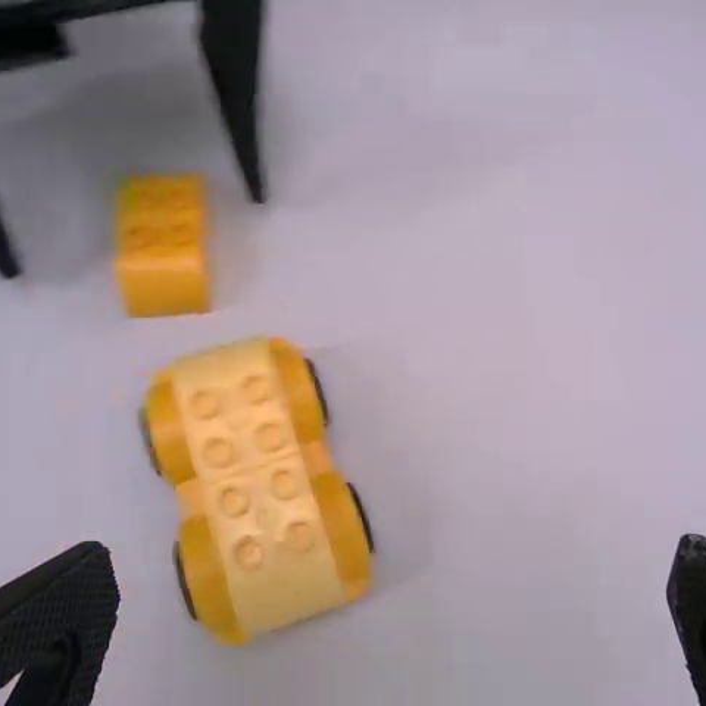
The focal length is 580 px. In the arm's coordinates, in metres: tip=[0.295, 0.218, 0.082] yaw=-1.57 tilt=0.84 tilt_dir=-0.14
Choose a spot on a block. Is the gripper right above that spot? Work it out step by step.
Block: at (161, 264)
Spot straight below the gripper: (348, 578)
Gap right in the image ≈ -0.071 m
Gap up in the image ≈ 0.109 m
Image right, in the arm's axes = (cos(yaw), sin(yaw)) = (cos(-1.57), sin(-1.57)) = (0.001, -1.000)
Image up, in the arm's axes = (-sin(yaw), cos(yaw)) = (1.000, 0.001)
Move = gap right * image right + gap up * image up = -0.071 * (0.001, -1.000) + 0.109 * (1.000, 0.001) = (0.109, 0.071) m
New position = tip + move = (0.295, 0.218) + (0.109, 0.071) = (0.404, 0.289) m
Distance to move = sqrt(0.109^2 + 0.071^2) = 0.130 m
Lined up (within 0.02 m)? 0.130 >= 0.02, so no
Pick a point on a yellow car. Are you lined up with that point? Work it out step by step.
Yellow car: at (272, 550)
Spot straight below the gripper: (348, 578)
Gap right in the image ≈ -0.023 m
Gap up in the image ≈ 0.008 m
Image right, in the arm's axes = (cos(yaw), sin(yaw)) = (cos(-1.57), sin(-1.57)) = (0.001, -1.000)
Image up, in the arm's axes = (-sin(yaw), cos(yaw)) = (1.000, 0.001)
Move = gap right * image right + gap up * image up = -0.023 * (0.001, -1.000) + 0.008 * (1.000, 0.001) = (0.008, 0.023) m
New position = tip + move = (0.295, 0.218) + (0.008, 0.023) = (0.303, 0.241) m
Distance to move = sqrt(0.008^2 + 0.023^2) = 0.024 m
Lined up (within 0.02 m)? 0.024 >= 0.02, so no
